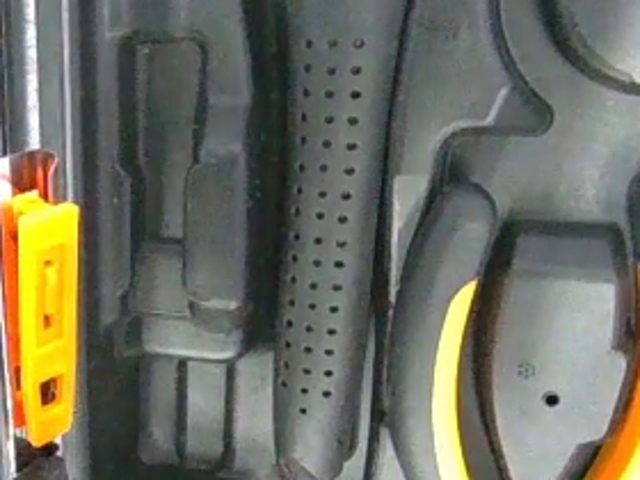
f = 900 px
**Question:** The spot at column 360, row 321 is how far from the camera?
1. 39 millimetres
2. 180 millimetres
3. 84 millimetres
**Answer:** 2

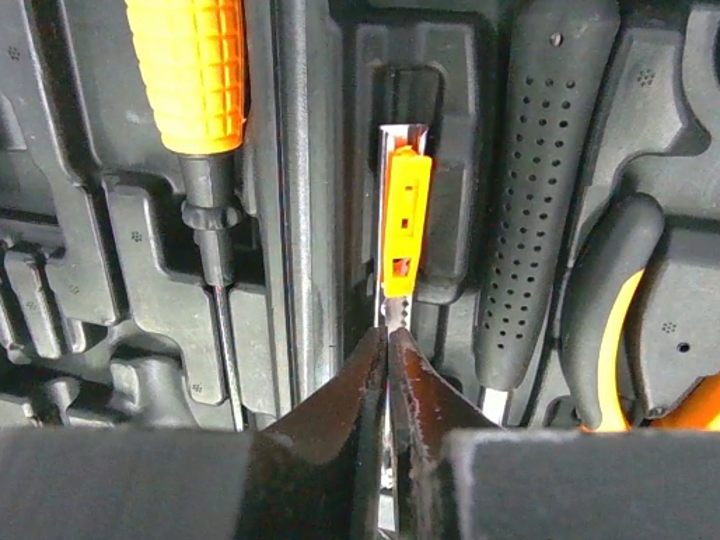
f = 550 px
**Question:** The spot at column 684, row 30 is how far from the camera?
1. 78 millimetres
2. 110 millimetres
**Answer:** 2

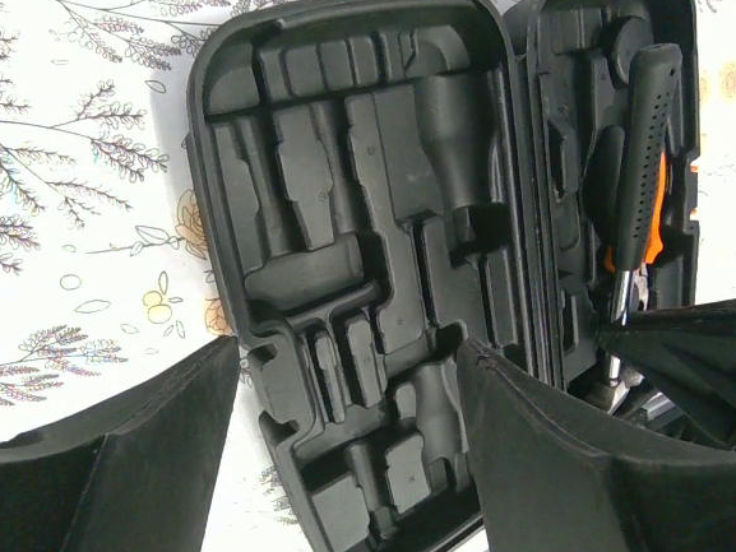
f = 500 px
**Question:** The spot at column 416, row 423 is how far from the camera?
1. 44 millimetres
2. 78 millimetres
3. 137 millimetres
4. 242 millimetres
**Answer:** 4

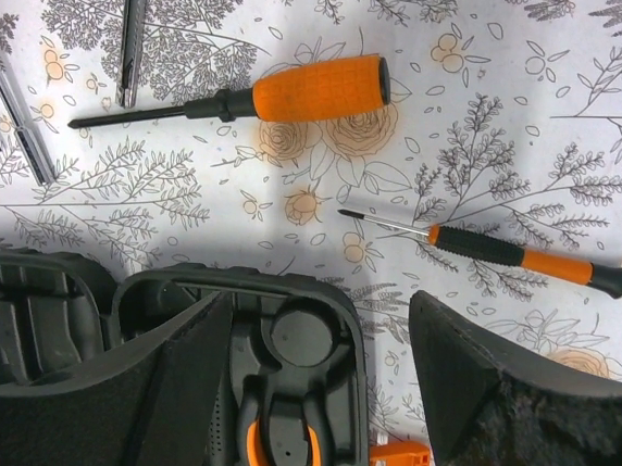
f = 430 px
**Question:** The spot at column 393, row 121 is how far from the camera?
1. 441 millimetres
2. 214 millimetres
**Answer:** 2

